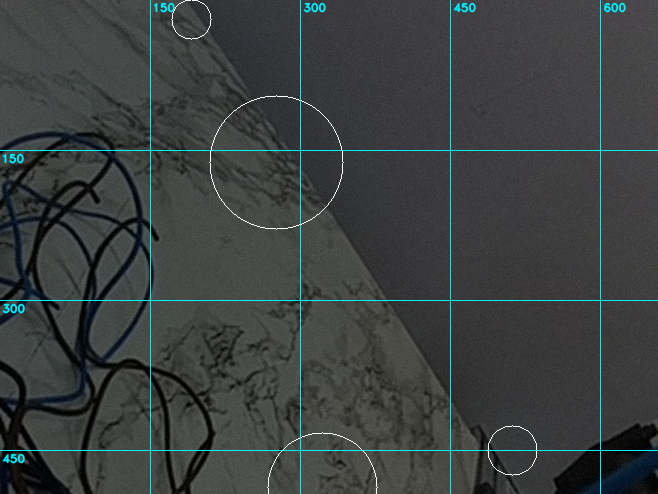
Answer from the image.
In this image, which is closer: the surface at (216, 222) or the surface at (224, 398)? the surface at (224, 398)
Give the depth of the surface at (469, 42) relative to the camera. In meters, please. around 0.618 m
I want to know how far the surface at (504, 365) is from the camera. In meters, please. around 0.638 m
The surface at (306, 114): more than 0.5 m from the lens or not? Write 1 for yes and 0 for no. 1
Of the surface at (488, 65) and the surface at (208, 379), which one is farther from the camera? the surface at (488, 65)
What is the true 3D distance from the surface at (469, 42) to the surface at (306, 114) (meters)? around 0.187 m
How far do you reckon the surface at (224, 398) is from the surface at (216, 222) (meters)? around 0.131 m
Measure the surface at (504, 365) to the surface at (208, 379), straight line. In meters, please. around 0.442 m
